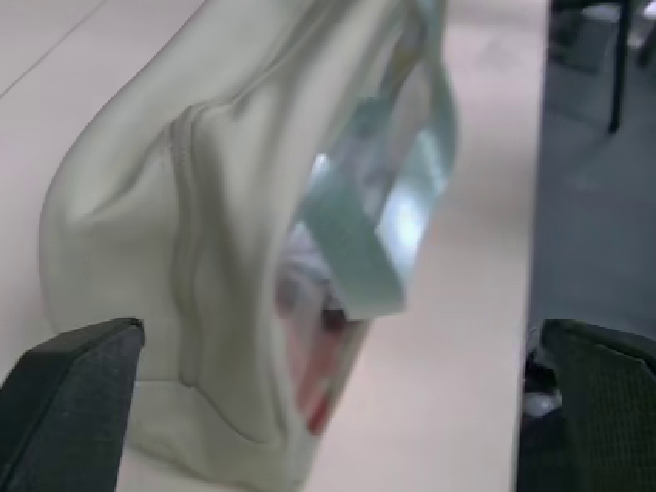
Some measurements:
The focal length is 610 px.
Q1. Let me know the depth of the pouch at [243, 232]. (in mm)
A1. About 155 mm from the camera.

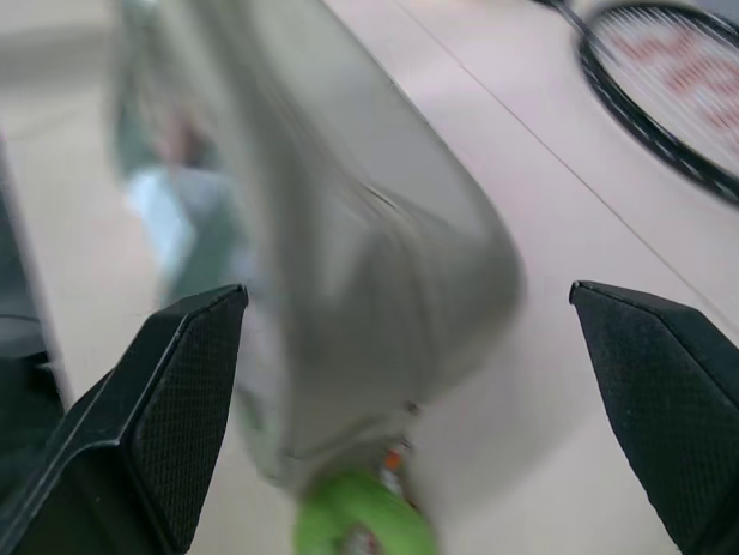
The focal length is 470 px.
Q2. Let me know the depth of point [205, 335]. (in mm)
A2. About 80 mm from the camera.

